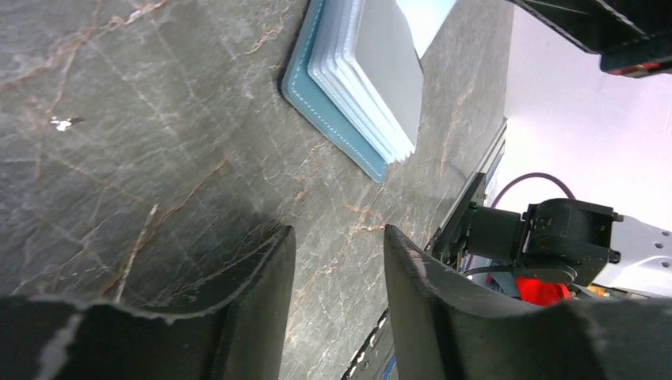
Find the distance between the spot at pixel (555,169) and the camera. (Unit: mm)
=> Approximately 640 mm.
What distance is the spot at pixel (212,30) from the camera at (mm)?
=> Roughly 105 mm from the viewpoint.
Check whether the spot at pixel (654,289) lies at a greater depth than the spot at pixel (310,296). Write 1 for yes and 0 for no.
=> 1
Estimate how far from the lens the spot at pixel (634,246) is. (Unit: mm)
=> 325 mm or so.
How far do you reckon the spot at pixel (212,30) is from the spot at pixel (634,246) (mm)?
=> My estimate is 402 mm.
